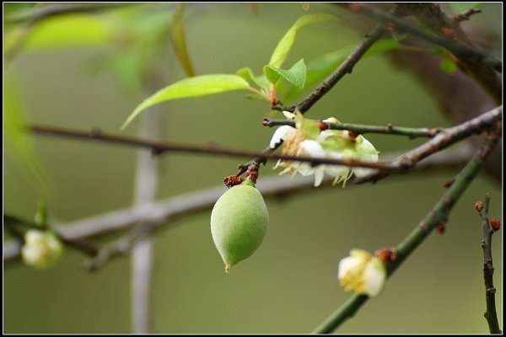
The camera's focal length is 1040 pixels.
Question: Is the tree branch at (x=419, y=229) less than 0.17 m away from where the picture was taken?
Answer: Nope.

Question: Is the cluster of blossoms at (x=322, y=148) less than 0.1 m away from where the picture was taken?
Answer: Nope.

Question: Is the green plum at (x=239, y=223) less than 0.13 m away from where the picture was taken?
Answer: Nope.

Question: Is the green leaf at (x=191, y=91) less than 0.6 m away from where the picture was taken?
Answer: Yep.

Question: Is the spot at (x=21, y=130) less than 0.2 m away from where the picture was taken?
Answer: Nope.

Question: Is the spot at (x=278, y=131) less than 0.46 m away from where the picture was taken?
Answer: Yep.

